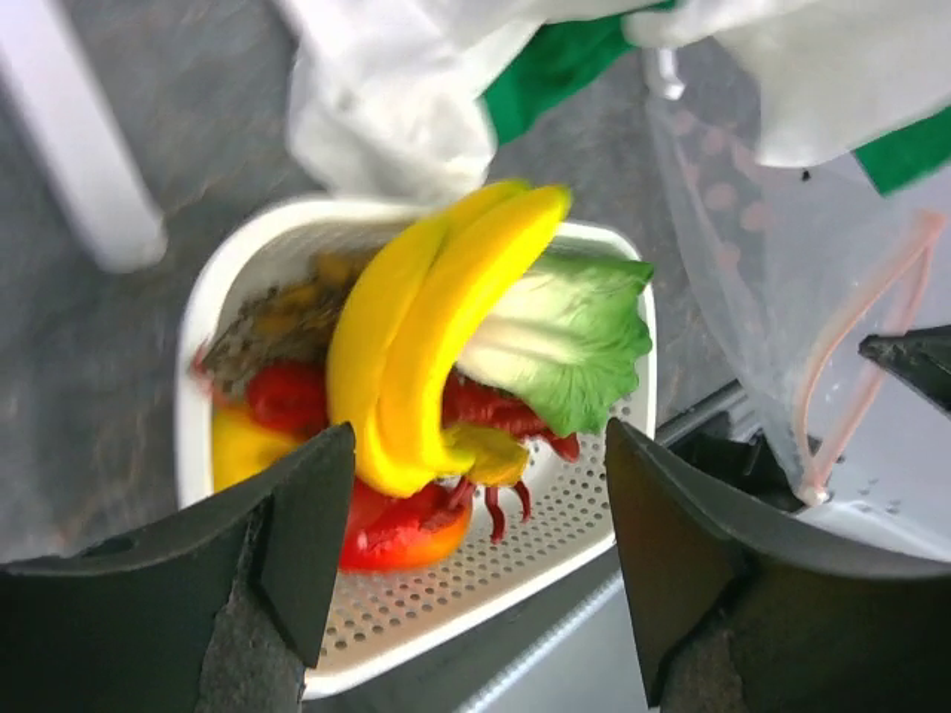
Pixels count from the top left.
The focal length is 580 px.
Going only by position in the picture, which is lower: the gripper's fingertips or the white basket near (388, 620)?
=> the white basket near (388, 620)
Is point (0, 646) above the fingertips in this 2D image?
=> no
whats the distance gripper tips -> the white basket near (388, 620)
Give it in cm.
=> 23.2 cm
